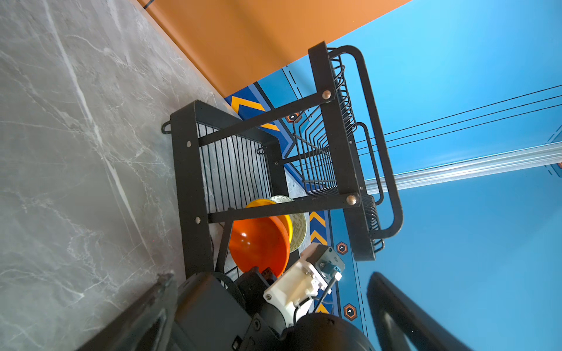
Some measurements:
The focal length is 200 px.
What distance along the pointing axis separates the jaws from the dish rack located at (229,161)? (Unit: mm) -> 320 mm.
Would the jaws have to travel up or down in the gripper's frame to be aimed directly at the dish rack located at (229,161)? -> Down.
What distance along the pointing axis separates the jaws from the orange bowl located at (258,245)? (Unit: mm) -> 176 mm.
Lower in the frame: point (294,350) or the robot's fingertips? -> Point (294,350).
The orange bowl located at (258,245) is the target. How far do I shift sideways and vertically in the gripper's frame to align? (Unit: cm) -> 2.7 cm to the left, 15.8 cm down.
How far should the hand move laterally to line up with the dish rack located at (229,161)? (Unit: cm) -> 9.6 cm to the left.
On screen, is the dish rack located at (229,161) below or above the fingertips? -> Above.
